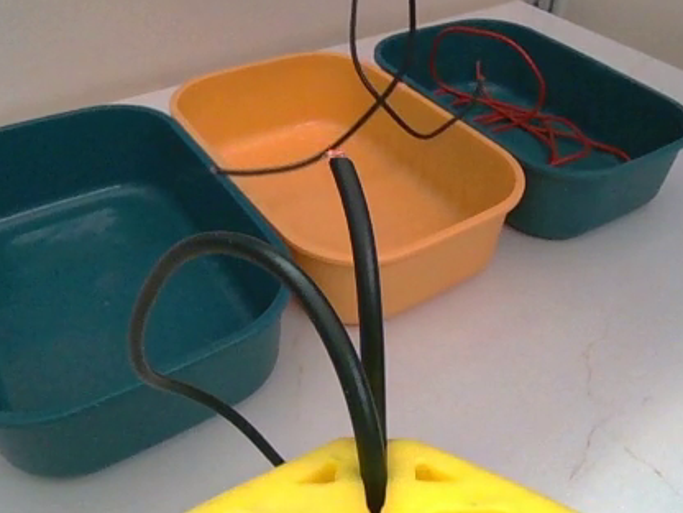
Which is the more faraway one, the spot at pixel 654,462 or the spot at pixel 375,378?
The spot at pixel 654,462

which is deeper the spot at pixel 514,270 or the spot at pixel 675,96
The spot at pixel 675,96

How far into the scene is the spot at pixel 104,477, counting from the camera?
0.307 m

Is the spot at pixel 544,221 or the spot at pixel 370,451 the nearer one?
The spot at pixel 370,451

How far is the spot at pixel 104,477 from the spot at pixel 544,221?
0.302 m

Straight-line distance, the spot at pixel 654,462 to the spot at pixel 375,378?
0.287 m

